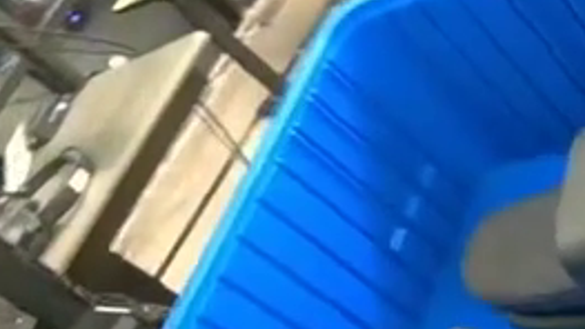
<question>So how much further back is the spot at pixel <136, 43> than the spot at pixel <481, 143>, then? Give it in inches.</question>
<answer>About 110.9 inches.</answer>
<question>Give me the depth of the spot at pixel <174, 194>. Give it in inches.</question>
<answer>About 134.8 inches.</answer>
<question>Is the spot at pixel <561, 198> out past 10 inches from the camera?</question>
<answer>Yes.</answer>
<question>Give me the direct distance from the spot at pixel <434, 250> to the spot at pixel <397, 103>. Give it in inches.</question>
<answer>About 5.1 inches.</answer>
